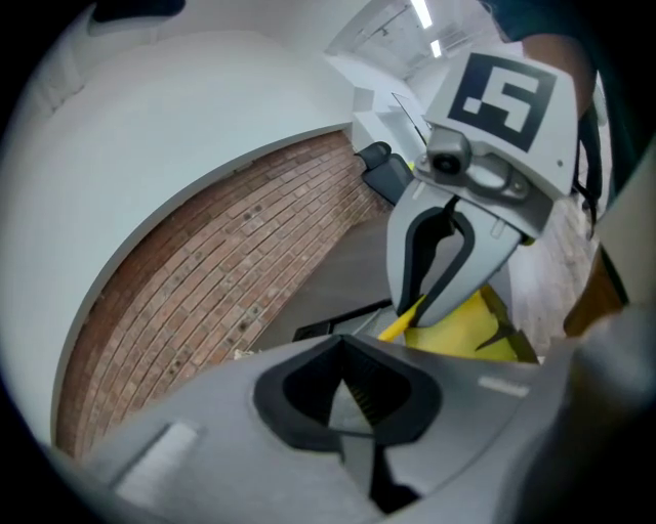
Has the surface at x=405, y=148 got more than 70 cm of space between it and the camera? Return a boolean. true
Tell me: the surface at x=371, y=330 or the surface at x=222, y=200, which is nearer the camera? the surface at x=371, y=330
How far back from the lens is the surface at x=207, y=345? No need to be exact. approximately 54 cm
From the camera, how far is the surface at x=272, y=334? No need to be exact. approximately 61 cm
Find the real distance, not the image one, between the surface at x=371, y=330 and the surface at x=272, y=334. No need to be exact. approximately 52 cm
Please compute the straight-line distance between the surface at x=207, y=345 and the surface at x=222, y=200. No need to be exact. approximately 69 cm
